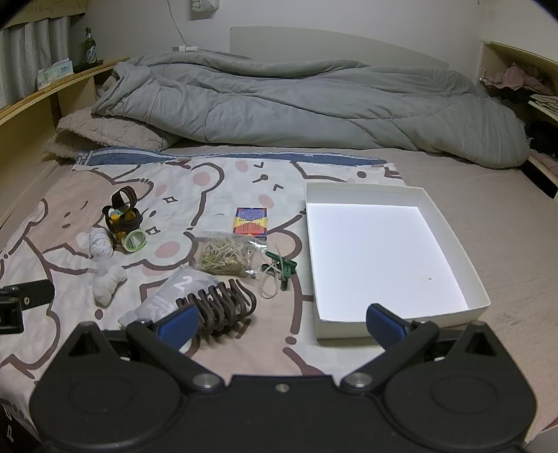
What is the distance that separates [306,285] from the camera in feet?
1.275

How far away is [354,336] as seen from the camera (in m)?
0.311

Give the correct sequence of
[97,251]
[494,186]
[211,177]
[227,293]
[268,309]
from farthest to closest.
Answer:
[494,186] → [211,177] → [97,251] → [268,309] → [227,293]

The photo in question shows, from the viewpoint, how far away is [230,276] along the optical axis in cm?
39.1

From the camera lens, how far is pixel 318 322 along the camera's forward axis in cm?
30.2

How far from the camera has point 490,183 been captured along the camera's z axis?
2.324ft

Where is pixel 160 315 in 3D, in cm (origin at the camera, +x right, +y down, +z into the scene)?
(-16.2, 9.7, 30.3)

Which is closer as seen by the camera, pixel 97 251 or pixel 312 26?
pixel 97 251

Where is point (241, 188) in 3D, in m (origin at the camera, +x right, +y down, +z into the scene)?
(-0.097, -0.118, 0.566)

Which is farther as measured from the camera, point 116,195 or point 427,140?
point 427,140

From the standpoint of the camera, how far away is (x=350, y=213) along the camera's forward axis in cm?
52.0

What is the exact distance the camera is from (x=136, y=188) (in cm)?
56.5

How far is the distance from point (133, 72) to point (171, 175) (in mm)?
445

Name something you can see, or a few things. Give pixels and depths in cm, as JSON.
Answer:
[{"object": "open white box", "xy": [384, 256], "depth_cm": 43.0}]

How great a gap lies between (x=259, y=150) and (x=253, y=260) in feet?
1.501

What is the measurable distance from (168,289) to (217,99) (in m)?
0.685

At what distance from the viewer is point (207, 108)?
0.728 meters

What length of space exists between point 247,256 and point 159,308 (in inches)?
6.31
